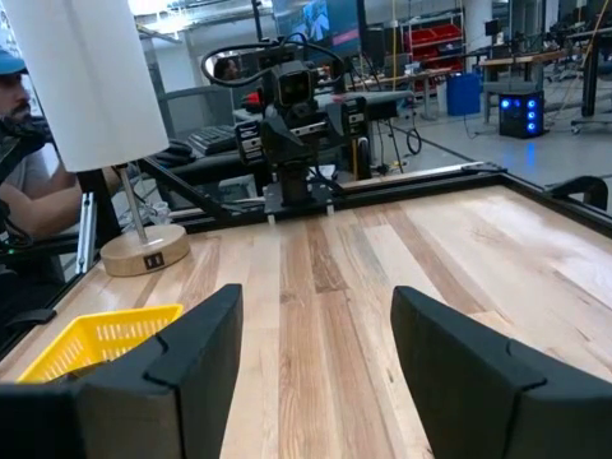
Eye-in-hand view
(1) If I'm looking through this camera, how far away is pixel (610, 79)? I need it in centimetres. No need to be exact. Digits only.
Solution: 472
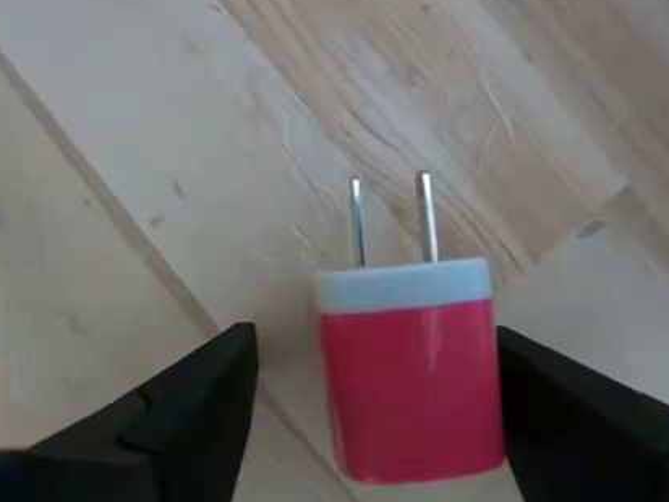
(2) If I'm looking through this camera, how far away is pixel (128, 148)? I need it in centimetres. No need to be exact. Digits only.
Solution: 11
